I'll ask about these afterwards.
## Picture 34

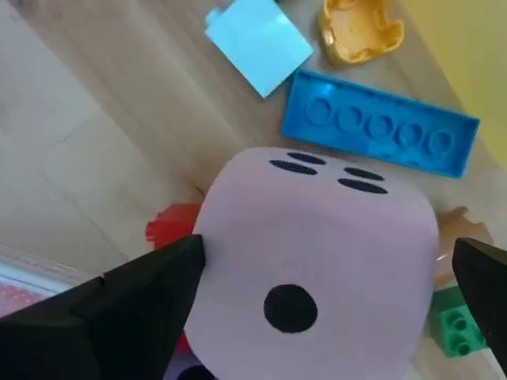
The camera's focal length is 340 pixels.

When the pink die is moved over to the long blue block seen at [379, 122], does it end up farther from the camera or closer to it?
Farther

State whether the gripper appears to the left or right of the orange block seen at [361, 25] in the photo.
Left

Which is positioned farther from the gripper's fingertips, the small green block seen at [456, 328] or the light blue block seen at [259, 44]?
The small green block

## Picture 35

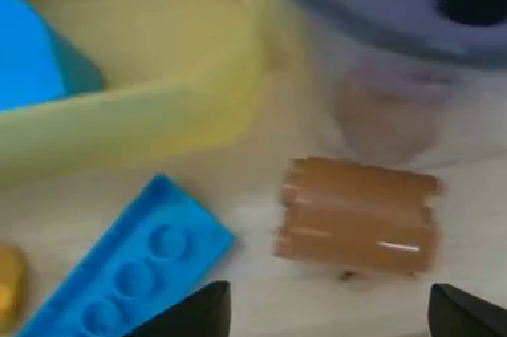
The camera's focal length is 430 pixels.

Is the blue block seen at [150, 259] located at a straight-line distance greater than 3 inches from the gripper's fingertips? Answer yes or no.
No

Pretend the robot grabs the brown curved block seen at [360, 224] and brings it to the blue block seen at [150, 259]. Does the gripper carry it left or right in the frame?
Left

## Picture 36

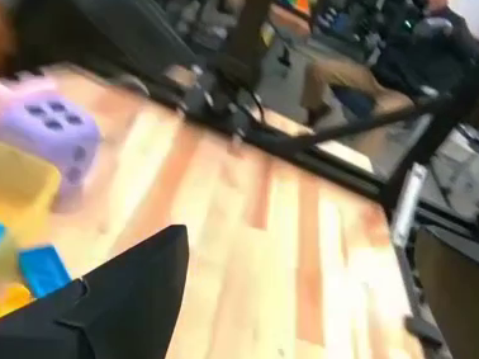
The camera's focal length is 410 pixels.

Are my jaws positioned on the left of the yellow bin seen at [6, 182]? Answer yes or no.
No

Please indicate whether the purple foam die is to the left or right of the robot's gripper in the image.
Left

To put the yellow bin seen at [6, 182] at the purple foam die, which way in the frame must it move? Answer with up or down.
Up

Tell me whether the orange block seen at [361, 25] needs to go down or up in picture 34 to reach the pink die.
Down

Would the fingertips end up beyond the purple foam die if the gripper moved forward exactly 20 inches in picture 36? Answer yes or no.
Yes

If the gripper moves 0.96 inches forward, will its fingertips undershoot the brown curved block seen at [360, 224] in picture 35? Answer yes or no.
No

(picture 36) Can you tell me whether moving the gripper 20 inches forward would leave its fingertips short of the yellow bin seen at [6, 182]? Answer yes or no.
No

